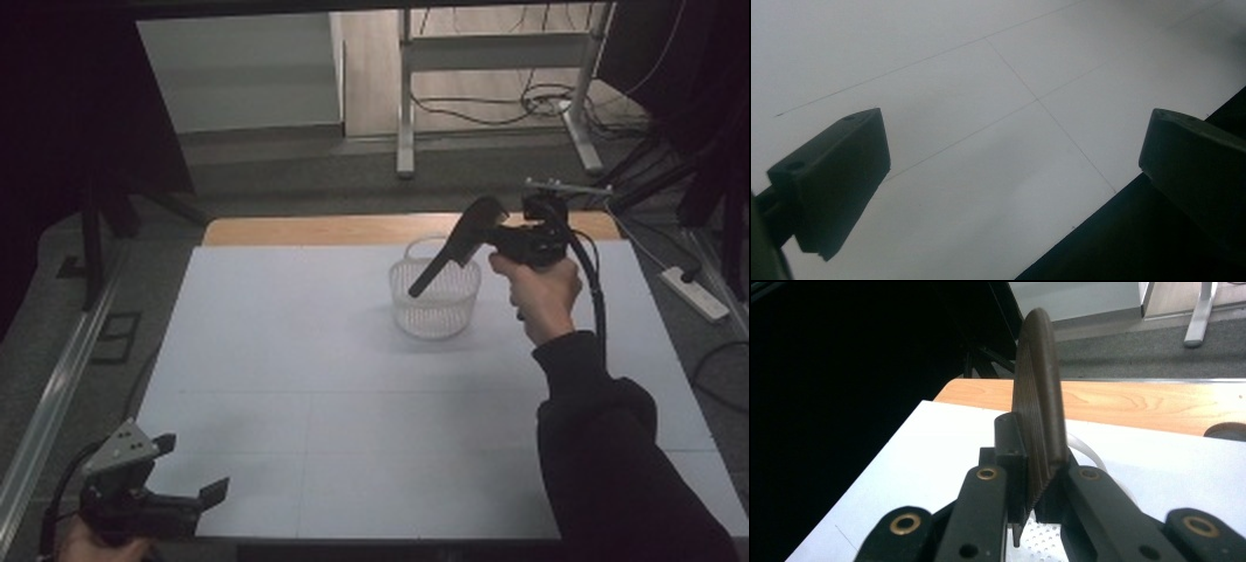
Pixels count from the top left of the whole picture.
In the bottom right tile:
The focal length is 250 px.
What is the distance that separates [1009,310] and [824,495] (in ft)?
4.955

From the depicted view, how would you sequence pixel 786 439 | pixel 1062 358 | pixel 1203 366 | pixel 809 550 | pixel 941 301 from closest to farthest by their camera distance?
1. pixel 809 550
2. pixel 786 439
3. pixel 1203 366
4. pixel 941 301
5. pixel 1062 358

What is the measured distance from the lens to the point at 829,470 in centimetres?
103.8

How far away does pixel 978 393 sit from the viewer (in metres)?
0.549

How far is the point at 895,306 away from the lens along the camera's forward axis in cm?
115.5

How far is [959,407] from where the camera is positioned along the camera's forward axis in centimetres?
51.2

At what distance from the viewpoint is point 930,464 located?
0.438 metres

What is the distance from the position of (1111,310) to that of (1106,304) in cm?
4.4

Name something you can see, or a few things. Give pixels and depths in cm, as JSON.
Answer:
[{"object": "basket", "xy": [1043, 539], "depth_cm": 26.1}]

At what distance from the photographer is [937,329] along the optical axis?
1347 mm

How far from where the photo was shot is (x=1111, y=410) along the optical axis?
363 mm

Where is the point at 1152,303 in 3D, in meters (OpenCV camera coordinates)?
(0.886, -0.680, 1.449)

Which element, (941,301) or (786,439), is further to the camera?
(941,301)

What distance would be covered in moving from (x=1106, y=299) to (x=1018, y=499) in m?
1.671

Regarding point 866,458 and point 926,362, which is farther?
point 926,362

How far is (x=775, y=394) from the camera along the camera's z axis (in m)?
0.874

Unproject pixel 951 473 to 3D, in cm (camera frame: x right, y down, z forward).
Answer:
(-7.4, 8.2, 40.0)

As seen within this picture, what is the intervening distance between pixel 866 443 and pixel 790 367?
1.340 ft
